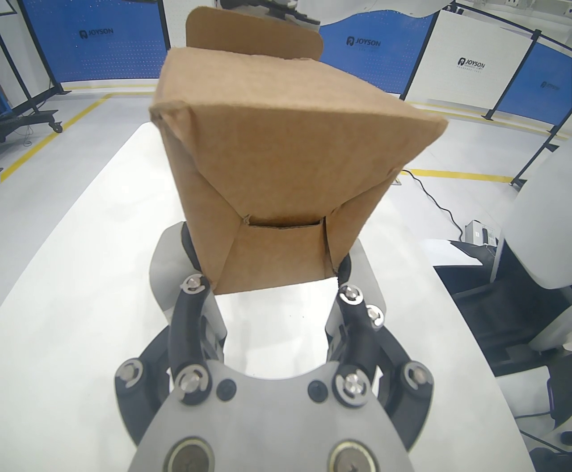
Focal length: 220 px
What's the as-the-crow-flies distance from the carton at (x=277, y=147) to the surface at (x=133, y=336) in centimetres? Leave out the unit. 26.8
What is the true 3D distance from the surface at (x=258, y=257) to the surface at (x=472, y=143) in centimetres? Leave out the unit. 322.3
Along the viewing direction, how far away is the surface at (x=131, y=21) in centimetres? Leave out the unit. 200.6
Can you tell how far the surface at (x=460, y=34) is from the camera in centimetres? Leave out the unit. 218.7
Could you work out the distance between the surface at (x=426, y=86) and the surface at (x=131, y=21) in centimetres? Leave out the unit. 358.7
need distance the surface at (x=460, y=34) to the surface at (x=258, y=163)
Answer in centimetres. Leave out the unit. 387.2
